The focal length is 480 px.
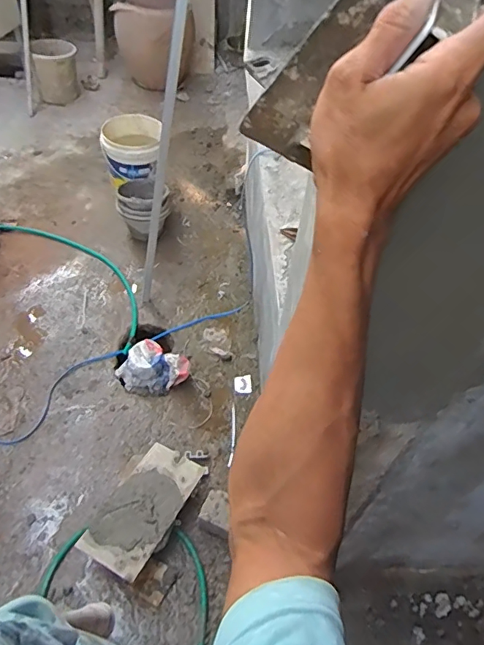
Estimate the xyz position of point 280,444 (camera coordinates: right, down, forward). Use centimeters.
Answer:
(2.5, 8.0, 31.6)

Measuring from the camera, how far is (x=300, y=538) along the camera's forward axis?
312mm

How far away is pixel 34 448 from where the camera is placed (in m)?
1.643

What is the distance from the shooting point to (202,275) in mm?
2333

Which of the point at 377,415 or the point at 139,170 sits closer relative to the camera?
the point at 377,415

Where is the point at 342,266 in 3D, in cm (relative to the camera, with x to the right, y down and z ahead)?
(5.9, -3.3, 28.4)

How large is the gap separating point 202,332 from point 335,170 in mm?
1812

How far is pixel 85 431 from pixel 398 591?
1122 mm

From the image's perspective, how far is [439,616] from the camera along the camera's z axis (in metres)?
1.338

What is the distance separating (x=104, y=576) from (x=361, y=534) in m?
0.786

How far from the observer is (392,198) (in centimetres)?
28.1

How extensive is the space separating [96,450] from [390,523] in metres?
1.045

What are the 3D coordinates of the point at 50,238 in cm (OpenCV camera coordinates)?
(-95.8, -41.9, 241.1)

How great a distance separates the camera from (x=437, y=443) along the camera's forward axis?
2.443 ft

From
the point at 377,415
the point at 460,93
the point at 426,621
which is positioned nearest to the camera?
the point at 460,93

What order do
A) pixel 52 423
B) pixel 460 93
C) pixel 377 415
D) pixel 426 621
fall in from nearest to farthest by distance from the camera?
pixel 460 93 → pixel 377 415 → pixel 426 621 → pixel 52 423

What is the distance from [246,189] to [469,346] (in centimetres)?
230.2

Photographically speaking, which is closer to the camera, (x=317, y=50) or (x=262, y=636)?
(x=262, y=636)

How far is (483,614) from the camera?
1.337m

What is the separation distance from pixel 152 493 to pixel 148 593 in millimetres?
270

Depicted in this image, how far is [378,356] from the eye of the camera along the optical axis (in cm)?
55.4

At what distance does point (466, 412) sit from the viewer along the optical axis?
0.674 meters

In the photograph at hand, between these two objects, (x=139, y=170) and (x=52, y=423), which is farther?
(x=139, y=170)
